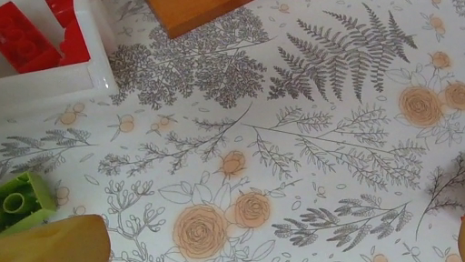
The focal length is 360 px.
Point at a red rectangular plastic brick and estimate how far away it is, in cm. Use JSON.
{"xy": [12, 33], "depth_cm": 28.8}
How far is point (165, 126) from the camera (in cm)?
29.3
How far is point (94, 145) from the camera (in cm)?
28.1
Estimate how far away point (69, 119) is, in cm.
28.7
